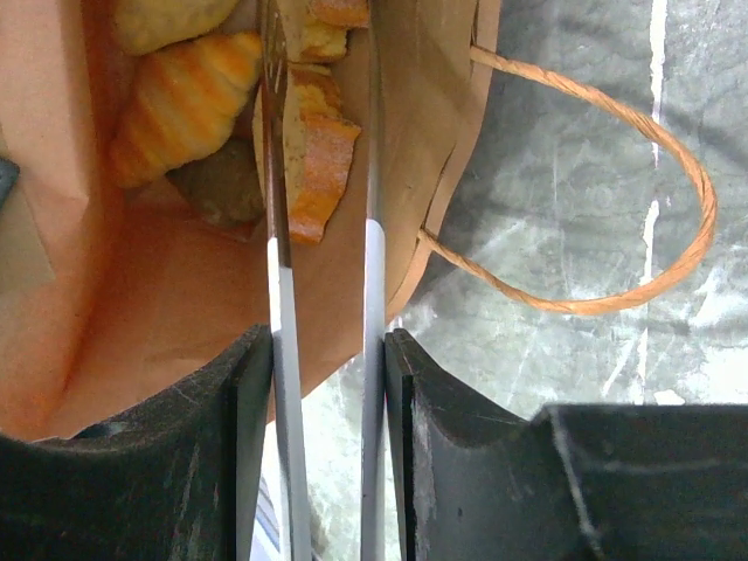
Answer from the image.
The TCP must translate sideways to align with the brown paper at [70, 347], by 0.13 metres left.
